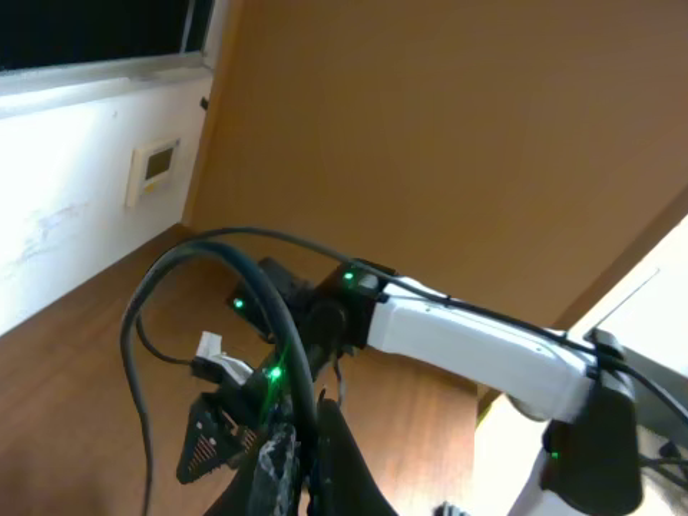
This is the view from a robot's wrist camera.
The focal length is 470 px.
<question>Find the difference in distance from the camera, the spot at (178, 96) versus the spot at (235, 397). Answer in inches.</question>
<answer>15.7 inches</answer>
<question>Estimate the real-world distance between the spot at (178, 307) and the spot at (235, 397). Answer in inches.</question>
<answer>19.5 inches</answer>
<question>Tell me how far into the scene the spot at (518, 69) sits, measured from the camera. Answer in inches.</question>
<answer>30.8 inches</answer>
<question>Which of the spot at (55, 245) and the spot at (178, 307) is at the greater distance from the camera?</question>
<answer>the spot at (178, 307)</answer>
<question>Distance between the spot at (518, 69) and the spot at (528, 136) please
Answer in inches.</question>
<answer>4.5 inches</answer>
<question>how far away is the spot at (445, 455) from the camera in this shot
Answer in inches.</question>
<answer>34.5 inches</answer>
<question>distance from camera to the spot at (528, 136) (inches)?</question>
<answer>32.3 inches</answer>
